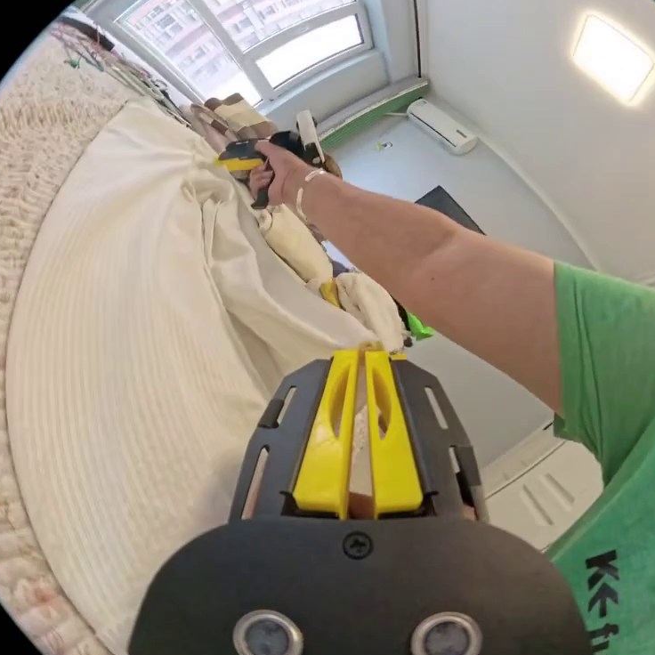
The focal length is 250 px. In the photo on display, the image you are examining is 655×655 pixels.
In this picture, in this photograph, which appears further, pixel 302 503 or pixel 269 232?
pixel 269 232

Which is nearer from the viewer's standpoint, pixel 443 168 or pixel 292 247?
pixel 292 247

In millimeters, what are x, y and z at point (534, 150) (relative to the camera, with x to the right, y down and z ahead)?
(2154, -2059, 1780)

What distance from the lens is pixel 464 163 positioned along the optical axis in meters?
2.388

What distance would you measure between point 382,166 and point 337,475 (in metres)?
3.359

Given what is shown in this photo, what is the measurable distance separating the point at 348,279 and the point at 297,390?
63.5 centimetres

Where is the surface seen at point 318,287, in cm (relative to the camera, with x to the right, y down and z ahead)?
(-2.7, -11.1, 71.1)

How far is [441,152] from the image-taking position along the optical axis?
2479 mm

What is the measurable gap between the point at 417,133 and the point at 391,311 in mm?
3187

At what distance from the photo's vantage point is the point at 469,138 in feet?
7.276

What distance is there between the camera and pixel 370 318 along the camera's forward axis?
2.232ft

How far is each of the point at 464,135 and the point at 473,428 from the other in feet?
11.251

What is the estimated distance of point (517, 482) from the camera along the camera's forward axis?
1.022m

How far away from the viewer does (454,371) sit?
2.343 metres

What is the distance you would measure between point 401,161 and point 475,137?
98.3cm

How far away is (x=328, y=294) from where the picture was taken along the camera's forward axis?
2.295ft

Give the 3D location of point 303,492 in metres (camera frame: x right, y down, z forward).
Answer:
(-0.008, 0.045, 0.061)

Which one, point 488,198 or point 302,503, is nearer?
point 302,503

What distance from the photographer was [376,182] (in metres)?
2.702

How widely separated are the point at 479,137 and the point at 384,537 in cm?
388.2

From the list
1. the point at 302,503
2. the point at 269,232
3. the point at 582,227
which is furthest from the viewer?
the point at 582,227

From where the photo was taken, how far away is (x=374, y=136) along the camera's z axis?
2.746 metres

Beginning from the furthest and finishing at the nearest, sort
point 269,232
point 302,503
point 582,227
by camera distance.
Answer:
point 582,227 > point 269,232 > point 302,503
